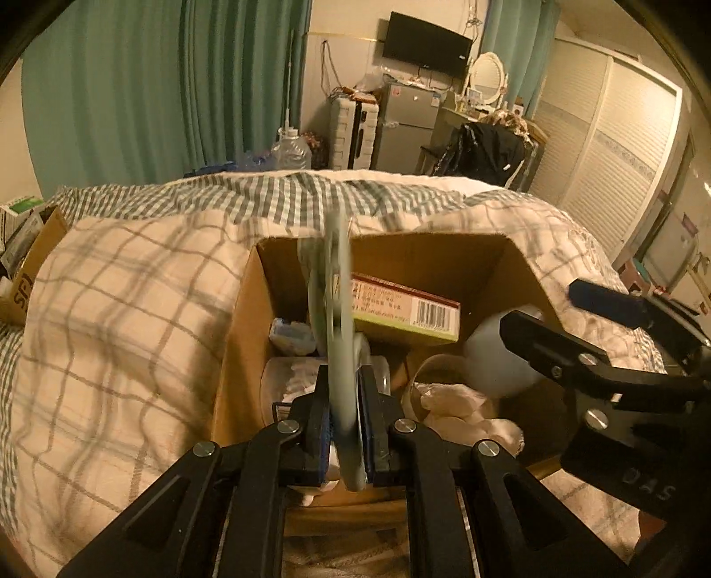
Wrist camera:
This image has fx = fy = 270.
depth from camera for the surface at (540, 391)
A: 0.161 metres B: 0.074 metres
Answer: A
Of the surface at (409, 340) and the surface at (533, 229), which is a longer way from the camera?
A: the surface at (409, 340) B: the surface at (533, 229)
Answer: B
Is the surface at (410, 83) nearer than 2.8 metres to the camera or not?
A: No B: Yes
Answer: B
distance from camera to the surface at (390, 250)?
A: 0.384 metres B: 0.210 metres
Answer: B
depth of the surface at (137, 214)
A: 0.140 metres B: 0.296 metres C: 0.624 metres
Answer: B
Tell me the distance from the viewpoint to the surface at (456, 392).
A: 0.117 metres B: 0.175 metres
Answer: B
